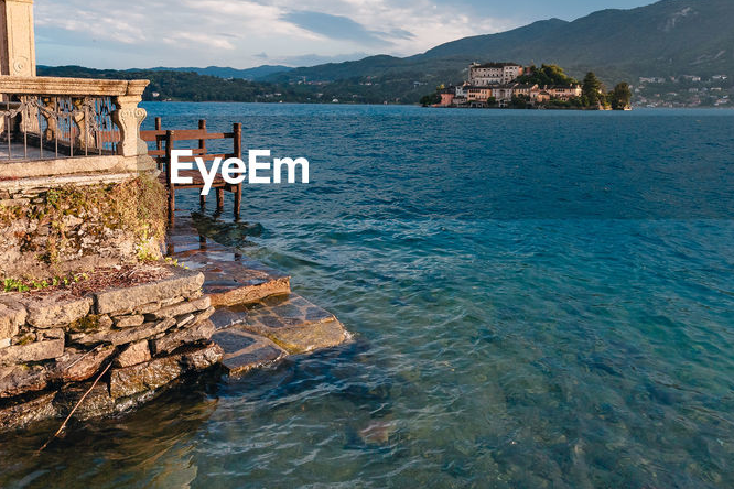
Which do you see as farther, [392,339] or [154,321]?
[392,339]

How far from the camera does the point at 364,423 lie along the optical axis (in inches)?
327

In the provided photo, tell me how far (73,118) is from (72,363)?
13.9 ft

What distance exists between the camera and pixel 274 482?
6.99 meters

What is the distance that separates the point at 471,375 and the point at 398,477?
3065 millimetres

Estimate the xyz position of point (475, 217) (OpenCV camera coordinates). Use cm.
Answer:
(493, -148, 2335)

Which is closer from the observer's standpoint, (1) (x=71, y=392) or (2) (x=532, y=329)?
(1) (x=71, y=392)

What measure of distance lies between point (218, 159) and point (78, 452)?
1383cm

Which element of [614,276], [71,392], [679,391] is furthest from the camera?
[614,276]

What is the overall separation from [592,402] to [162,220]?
28.0 feet

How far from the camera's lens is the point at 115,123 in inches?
357

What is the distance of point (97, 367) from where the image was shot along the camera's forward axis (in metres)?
7.87

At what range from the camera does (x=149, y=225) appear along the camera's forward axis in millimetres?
9363

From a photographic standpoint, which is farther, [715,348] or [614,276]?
[614,276]

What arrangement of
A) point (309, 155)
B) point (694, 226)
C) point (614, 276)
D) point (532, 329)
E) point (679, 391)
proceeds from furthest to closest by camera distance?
1. point (309, 155)
2. point (694, 226)
3. point (614, 276)
4. point (532, 329)
5. point (679, 391)

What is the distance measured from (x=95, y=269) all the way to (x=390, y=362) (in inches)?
219

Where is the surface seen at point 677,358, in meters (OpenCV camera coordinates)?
(6.18, 2.13, 10.78)

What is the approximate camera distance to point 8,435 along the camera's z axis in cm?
716

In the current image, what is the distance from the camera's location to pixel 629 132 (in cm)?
7784

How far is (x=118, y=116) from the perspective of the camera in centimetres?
897

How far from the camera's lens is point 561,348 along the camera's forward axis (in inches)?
435

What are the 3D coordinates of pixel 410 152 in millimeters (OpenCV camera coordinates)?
(4342, -9886, 50751)

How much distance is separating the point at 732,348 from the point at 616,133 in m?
73.5
